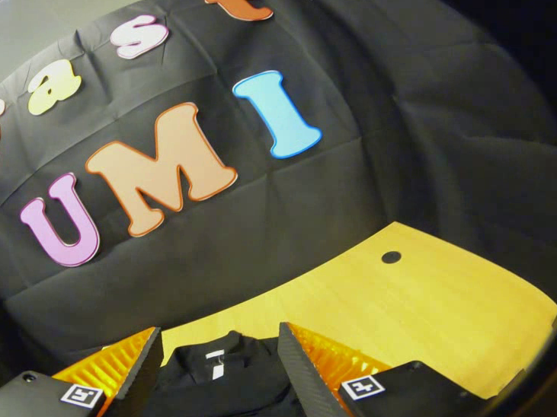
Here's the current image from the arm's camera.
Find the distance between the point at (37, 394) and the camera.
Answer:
1.0 in or so.
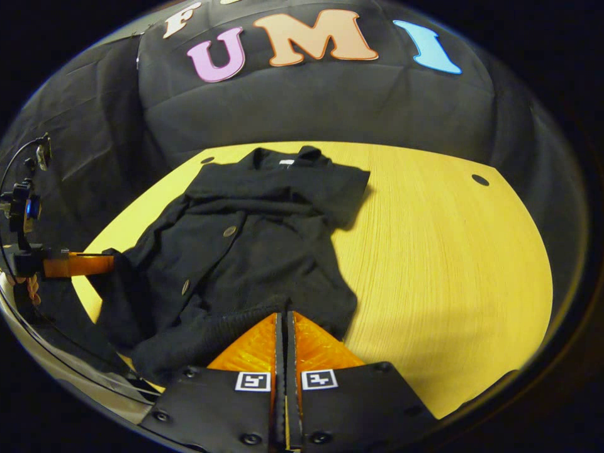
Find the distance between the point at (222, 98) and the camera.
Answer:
23.6 in or so.
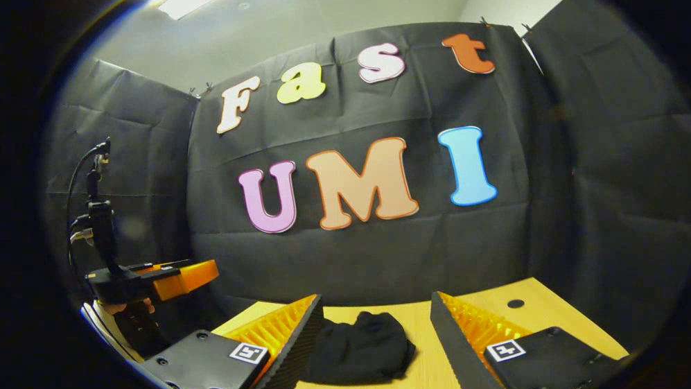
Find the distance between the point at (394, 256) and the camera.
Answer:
27.9 in or so.
